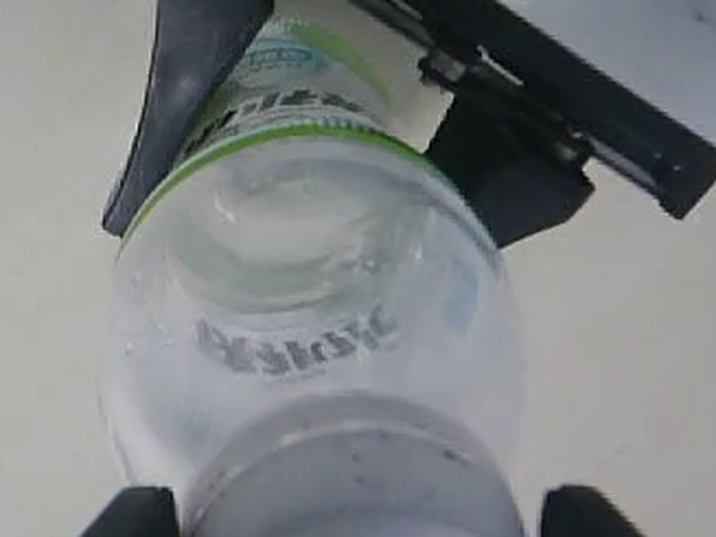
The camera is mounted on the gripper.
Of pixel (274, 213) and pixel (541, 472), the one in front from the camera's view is pixel (274, 213).
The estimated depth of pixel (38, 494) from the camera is 0.36 meters.
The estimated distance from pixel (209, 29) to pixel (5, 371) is 0.16 meters.
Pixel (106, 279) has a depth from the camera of 0.33 meters.
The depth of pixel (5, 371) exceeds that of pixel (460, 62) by 0.12 meters.
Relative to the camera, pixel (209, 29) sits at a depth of 0.21 meters.
